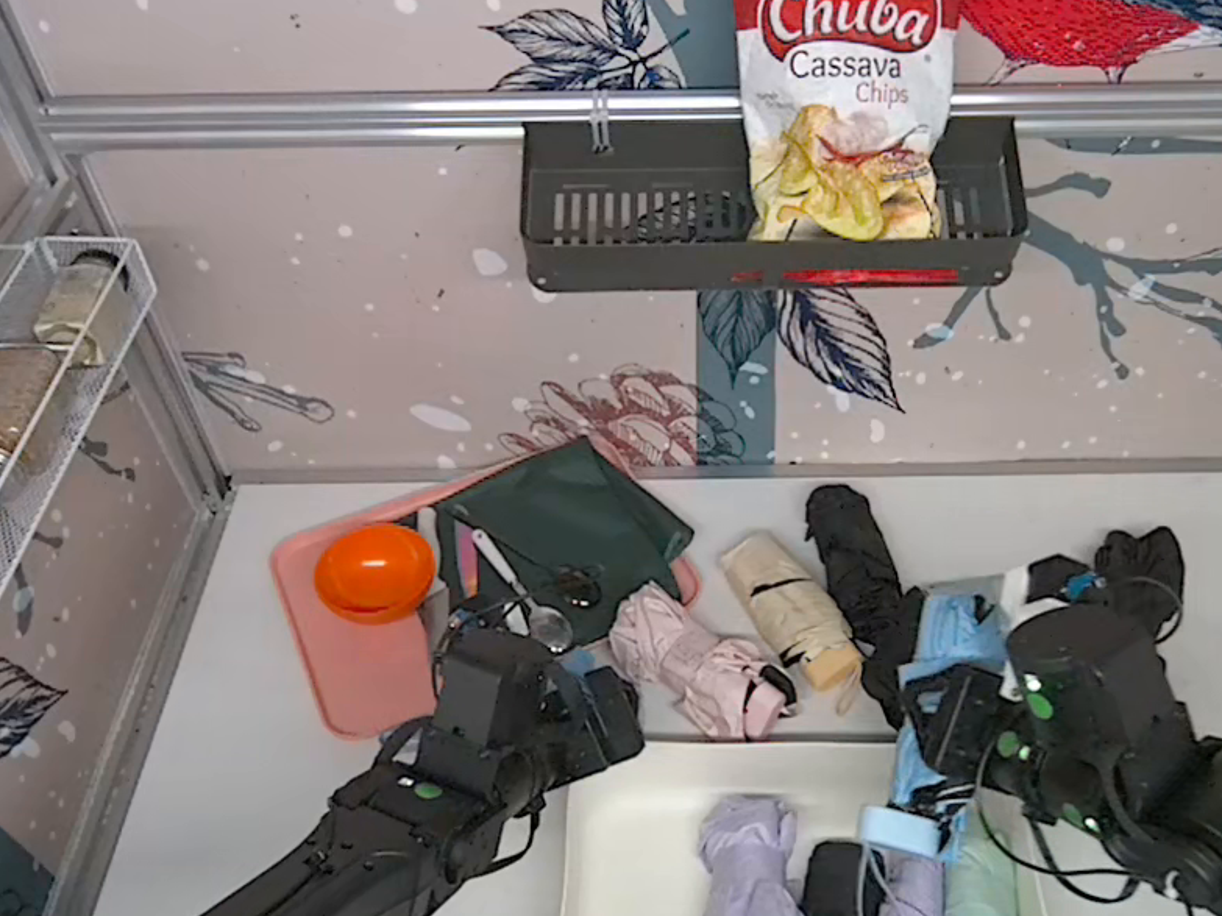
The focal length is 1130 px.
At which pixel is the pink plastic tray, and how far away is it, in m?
(358, 673), 1.076 m
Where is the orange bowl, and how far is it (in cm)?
(375, 575), 109.1 cm
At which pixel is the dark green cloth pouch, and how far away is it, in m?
(570, 511), 1.196 m
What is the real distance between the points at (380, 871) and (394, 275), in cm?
70.0
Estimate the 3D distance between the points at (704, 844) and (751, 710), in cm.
12.6
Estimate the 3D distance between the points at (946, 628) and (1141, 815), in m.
0.213
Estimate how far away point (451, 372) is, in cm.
119.2
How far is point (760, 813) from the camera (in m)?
0.914
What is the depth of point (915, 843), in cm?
74.4
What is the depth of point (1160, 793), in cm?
56.4
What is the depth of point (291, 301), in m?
1.117
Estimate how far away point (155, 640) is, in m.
1.163
